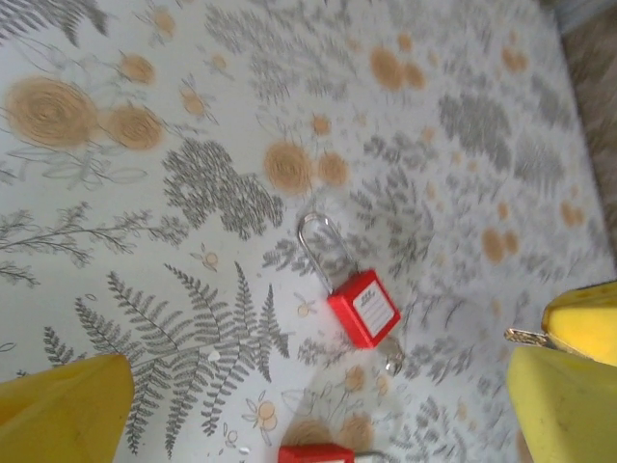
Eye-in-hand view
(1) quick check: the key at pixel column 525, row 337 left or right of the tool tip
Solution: right
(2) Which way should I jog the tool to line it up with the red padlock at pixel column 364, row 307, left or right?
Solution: right
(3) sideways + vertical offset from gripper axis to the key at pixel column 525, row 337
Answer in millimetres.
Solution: right 120 millimetres; down 74 millimetres
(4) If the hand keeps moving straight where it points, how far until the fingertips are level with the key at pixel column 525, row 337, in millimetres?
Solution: 96 millimetres
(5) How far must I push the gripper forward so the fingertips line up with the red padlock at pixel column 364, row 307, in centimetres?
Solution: 14.7 centimetres
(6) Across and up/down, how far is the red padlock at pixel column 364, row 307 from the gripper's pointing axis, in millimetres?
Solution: right 35 millimetres; down 92 millimetres
